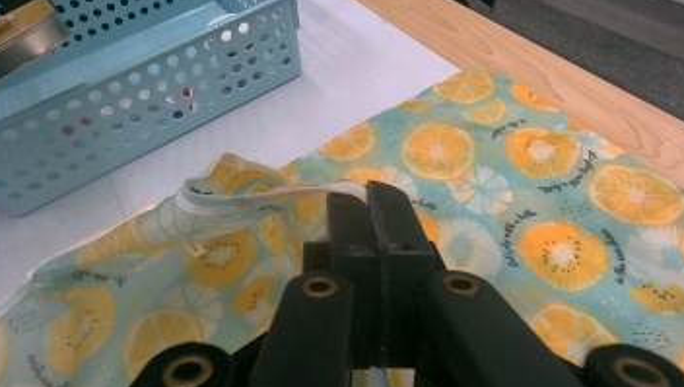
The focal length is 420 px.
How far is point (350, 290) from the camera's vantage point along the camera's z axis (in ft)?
0.234

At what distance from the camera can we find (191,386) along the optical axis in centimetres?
5.4

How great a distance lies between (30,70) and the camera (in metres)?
0.423

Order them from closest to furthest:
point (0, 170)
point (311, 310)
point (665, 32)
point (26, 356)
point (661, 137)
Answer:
1. point (311, 310)
2. point (26, 356)
3. point (0, 170)
4. point (661, 137)
5. point (665, 32)

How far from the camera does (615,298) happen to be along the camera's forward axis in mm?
235

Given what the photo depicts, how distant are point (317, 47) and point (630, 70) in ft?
3.983

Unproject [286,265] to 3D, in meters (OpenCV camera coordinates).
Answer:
(-0.035, 0.046, 0.267)

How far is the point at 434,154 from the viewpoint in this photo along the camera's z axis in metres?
0.310

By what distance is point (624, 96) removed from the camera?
0.354m

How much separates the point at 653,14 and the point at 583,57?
291 mm

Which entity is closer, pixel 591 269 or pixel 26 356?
pixel 26 356

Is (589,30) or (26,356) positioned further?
(589,30)

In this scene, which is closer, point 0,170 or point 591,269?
point 591,269

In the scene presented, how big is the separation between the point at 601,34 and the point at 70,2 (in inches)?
58.07

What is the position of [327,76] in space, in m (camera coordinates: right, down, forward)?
(-0.014, -0.106, 0.384)

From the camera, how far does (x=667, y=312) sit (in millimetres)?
227

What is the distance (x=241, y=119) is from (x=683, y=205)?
0.315 metres

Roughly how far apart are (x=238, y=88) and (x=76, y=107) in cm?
12.2

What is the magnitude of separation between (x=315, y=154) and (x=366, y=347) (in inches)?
9.68

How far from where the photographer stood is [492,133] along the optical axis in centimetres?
31.4

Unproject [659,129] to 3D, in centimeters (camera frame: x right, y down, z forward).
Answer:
(24.2, -4.9, 32.9)

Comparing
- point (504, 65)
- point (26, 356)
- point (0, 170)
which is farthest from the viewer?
point (504, 65)

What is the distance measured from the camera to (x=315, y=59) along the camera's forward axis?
40.0 cm
